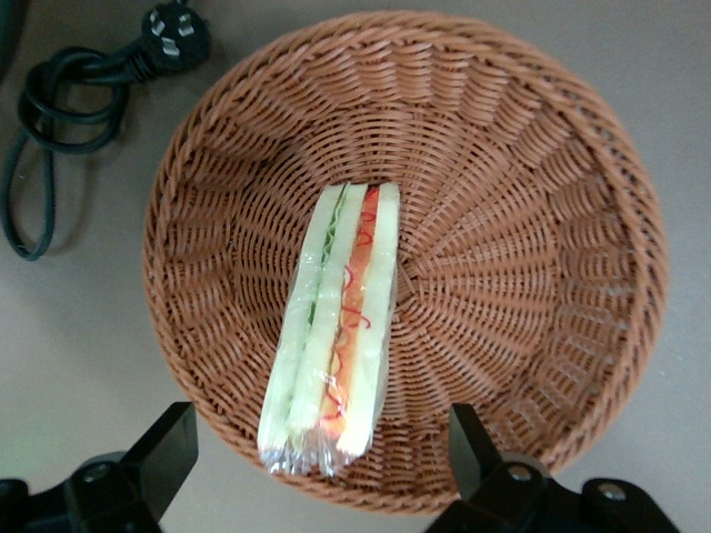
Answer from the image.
- is the camera less than 38cm away from the sandwich at pixel (334, 322)
Yes or no?
- Yes
- Give me the depth of the surface at (632, 281). [cm]
- Roughly 22.2cm
- how far between the surface at (676, 189) and the basket at pixel (533, 222)
[cm]
- Roughly 8.3cm
- What is the distance between the camera and the surface at (561, 297), in cm?
- Roughly 26.9cm
- How far does the basket at pixel (533, 222) lie from the point of view of this shot, in cm?
- Roughly 26.1cm
- is the surface at (617, 392) more distant from the lens than the surface at (249, 301)
Yes or no?
- No
